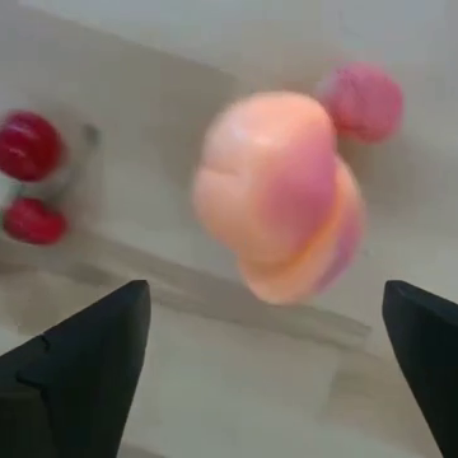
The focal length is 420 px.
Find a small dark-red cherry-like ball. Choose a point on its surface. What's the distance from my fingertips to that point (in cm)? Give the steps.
Where the fingertips would meet: at (280, 300), depth ≈ 10.9 cm
Small dark-red cherry-like ball: at (28, 144), depth ≈ 13.7 cm
Forward = object depth - fingertip depth = 13.7 - 10.9 = 2.8 cm
Right of the fingertips ≈ -8.1 cm
Down from the fingertips ≈ -4.7 cm
Straight-line distance = √(forward² + right² + down²) = √(2.8² + (-8.1)² + (-4.7)²) = 9.8 cm
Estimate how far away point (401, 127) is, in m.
0.146
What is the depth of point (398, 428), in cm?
19.2
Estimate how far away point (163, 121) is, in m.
0.150
